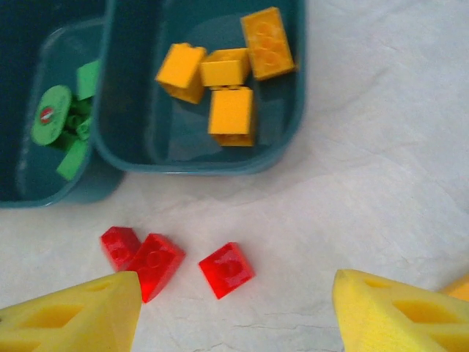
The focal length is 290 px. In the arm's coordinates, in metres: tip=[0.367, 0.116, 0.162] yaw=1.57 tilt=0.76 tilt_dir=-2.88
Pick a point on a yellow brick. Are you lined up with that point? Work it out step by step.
Yellow brick: pixel (231, 122)
Going straight down, the gripper lands at: (279, 268)
Offset right in the picture ~ -0.028 m
Offset up in the picture ~ 0.113 m
Picture right, in the arm's axes = (cos(yaw), sin(yaw)) = (cos(1.57), sin(1.57)) = (0.001, 1.000)
Picture up, in the arm's axes = (-sin(yaw), cos(yaw)) = (-1.000, 0.001)
Move = offset right * picture right + offset up * picture up = -0.028 * (0.001, 1.000) + 0.113 * (-1.000, 0.001) = (-0.113, -0.028) m
Target = tip + move = (0.367, 0.116) + (-0.113, -0.028) = (0.254, 0.088) m
Length of the move = sqrt((-0.113)**2 + (-0.028)**2) = 0.116 m
Lined up (within 0.02 m)? 0.116 >= 0.02, so no
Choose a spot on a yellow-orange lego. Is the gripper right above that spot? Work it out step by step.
Yellow-orange lego: pixel (262, 27)
Going straight down, the gripper lands at: (279, 268)
Offset right in the picture ~ 0.000 m
Offset up in the picture ~ 0.206 m
Picture right, in the arm's axes = (cos(yaw), sin(yaw)) = (cos(1.57), sin(1.57)) = (0.001, 1.000)
Picture up, in the arm's axes = (-sin(yaw), cos(yaw)) = (-1.000, 0.001)
Move = offset right * picture right + offset up * picture up = 0.000 * (0.001, 1.000) + 0.206 * (-1.000, 0.001) = (-0.206, 0.000) m
Target = tip + move = (0.367, 0.116) + (-0.206, 0.000) = (0.161, 0.116) m
Length of the move = sqrt((-0.206)**2 + 0.000**2) = 0.206 m
Lined up (within 0.02 m)? 0.206 >= 0.02, so no
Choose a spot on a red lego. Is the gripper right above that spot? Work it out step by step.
Red lego: pixel (227, 269)
Going straight down, the gripper lands at: (279, 268)
Offset right in the picture ~ -0.037 m
Offset up in the picture ~ 0.000 m
Picture right, in the arm's axes = (cos(yaw), sin(yaw)) = (cos(1.57), sin(1.57)) = (0.001, 1.000)
Picture up, in the arm's axes = (-sin(yaw), cos(yaw)) = (-1.000, 0.001)
Move = offset right * picture right + offset up * picture up = -0.037 * (0.001, 1.000) + 0.000 * (-1.000, 0.001) = (0.000, -0.037) m
Target = tip + move = (0.367, 0.116) + (0.000, -0.037) = (0.367, 0.079) m
Length of the move = sqrt(0.000**2 + (-0.037)**2) = 0.037 m
Lined up (within 0.02 m)? 0.037 >= 0.02, so no
